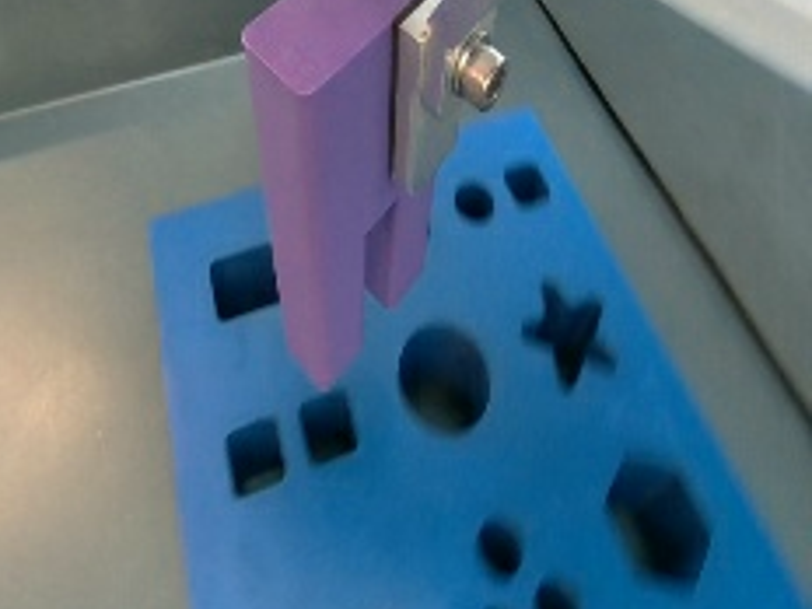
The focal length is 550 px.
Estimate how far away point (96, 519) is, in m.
0.264
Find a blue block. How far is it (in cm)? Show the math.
Position in the image: (512, 474)
Opposite edges: (176, 446), (687, 389)
Size in the image = √((687 − 176)² + (446 − 389)²) = 514 px
True size ≈ 23.1 cm
Depth = focal length × true size ÷ size in the image = 550 × 23.1 ÷ 514 = 24.7 cm
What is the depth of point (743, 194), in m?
0.330
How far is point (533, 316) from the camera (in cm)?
26.7
